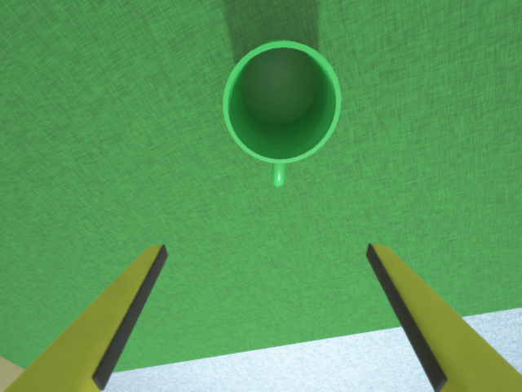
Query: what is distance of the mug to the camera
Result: 23.5 centimeters.
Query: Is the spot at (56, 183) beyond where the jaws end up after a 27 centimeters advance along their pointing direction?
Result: Nope.
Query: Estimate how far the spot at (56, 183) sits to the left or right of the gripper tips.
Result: Left 25.2 centimeters.
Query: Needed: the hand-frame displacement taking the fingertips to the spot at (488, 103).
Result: Right 20.6 centimeters, then up 2.3 centimeters, then forward 17.6 centimeters.
